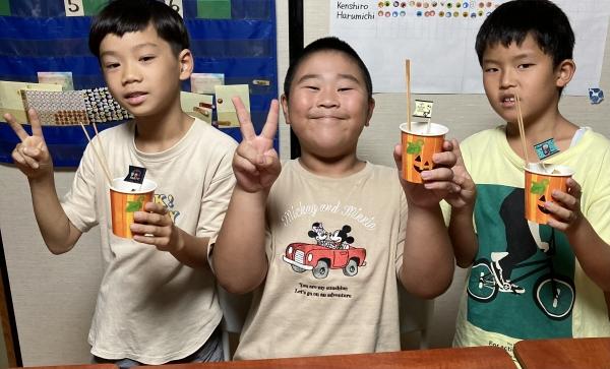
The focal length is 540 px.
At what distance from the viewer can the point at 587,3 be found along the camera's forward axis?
2025 mm

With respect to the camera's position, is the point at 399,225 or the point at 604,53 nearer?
the point at 399,225

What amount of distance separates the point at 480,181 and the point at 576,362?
56 cm

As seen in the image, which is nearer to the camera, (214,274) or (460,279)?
(214,274)

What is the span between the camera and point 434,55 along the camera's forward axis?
2084 millimetres

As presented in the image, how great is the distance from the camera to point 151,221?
48.3 inches

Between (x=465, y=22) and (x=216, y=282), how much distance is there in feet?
4.36

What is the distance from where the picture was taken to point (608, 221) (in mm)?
1319

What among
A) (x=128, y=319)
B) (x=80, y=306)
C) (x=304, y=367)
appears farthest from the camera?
(x=80, y=306)

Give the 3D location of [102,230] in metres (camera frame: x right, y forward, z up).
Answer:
(-0.58, 1.56, -0.13)

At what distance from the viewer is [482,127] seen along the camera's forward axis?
220 centimetres

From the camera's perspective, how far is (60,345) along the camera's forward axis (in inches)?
98.7

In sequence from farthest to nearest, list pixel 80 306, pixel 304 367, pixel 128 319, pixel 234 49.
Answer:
pixel 80 306 → pixel 234 49 → pixel 128 319 → pixel 304 367

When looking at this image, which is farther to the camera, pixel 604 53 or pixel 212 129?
pixel 604 53

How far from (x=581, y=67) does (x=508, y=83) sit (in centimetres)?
90

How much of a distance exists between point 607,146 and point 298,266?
0.84 metres

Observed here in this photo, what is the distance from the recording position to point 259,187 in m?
1.29

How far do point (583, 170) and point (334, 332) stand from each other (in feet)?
2.45

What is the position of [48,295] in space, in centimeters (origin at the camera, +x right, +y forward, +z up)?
(-114, 242, -49)

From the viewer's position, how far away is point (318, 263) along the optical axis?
1.43 m

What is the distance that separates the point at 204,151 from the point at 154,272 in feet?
1.19

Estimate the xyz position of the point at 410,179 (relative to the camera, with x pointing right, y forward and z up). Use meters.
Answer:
(0.24, 1.22, 0.01)

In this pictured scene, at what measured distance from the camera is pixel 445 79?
212 cm
